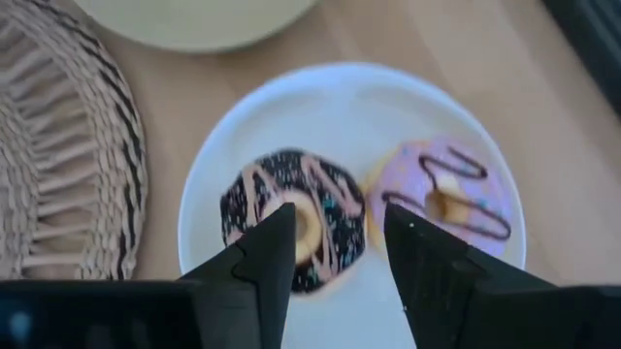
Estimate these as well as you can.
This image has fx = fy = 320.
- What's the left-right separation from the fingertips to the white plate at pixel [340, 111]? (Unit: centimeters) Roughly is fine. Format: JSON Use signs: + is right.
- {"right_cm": 1}
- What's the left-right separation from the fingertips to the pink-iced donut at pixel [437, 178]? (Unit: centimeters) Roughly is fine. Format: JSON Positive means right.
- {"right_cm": 6}
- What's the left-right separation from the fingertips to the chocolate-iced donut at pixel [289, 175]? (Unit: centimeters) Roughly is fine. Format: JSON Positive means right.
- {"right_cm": -2}
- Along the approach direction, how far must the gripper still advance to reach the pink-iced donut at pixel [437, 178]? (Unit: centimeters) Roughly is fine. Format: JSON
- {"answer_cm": 7}
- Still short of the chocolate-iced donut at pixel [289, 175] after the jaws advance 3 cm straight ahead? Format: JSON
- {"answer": true}
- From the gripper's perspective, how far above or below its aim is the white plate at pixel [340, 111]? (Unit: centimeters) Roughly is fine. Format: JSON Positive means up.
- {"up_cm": 2}
